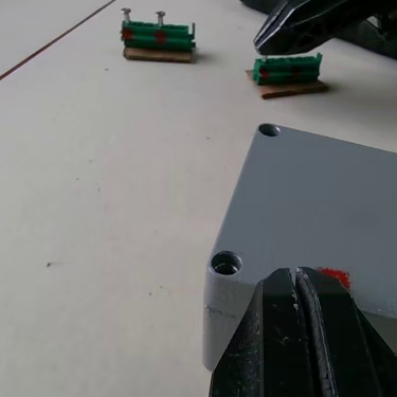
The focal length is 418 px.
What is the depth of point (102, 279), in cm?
16.3
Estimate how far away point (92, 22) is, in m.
0.30
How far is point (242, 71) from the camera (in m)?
0.28
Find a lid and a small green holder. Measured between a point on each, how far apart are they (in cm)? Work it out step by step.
Lid: pixel (354, 222), depth ≈ 12.0 cm
Small green holder: pixel (287, 69), depth ≈ 26.4 cm
Gap in the image plane ≈ 10.7 cm
Depth gap = 26.4 - 12.0 = 14.4 cm
Distance = sqrt(gap in the image plane^2 + depth gap^2) = sqrt(10.7^2 + 14.4^2) = 17.9 cm
